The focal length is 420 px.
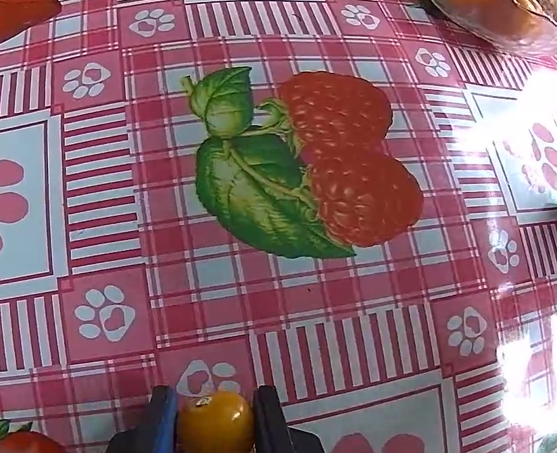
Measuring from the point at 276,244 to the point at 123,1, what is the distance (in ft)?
0.44

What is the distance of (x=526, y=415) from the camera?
0.457 ft

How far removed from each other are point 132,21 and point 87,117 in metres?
0.05

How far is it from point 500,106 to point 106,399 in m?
0.22

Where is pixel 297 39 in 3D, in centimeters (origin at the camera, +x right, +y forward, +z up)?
(1.1, 17.1, 8.2)

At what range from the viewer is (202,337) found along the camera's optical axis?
0.410 feet

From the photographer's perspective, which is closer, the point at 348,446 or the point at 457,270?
the point at 348,446

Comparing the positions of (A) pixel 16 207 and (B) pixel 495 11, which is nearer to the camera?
(A) pixel 16 207

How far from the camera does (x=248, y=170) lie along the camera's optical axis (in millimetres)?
145

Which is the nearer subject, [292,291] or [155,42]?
[292,291]

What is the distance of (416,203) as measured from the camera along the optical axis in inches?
6.13

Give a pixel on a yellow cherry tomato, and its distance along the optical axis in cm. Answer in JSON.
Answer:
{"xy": [215, 432], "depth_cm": 9.5}

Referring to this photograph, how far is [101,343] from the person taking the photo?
118 mm

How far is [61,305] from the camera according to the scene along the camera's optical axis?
11.9 centimetres

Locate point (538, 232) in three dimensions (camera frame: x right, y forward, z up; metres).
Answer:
(0.121, 0.167, 0.002)

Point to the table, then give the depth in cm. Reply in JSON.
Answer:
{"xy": [117, 153], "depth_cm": 13.9}

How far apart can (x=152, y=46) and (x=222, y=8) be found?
0.04m

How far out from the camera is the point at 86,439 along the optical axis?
4.23 inches

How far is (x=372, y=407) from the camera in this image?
12.8 centimetres
